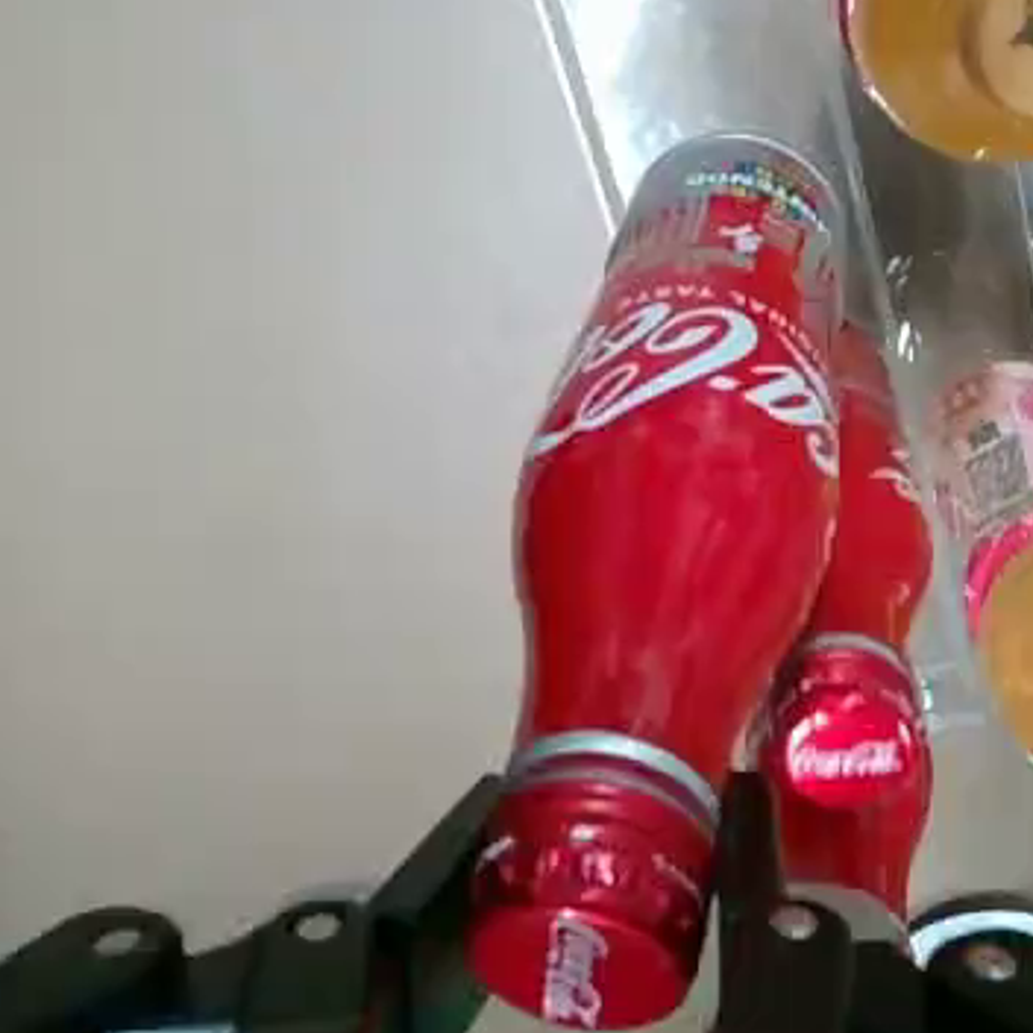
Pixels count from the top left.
From where the picture was taken, the red cola bottle at (676, 473) is about 15.9 cm away.
In reality, the red cola bottle at (676, 473) is 4.4 cm wide.
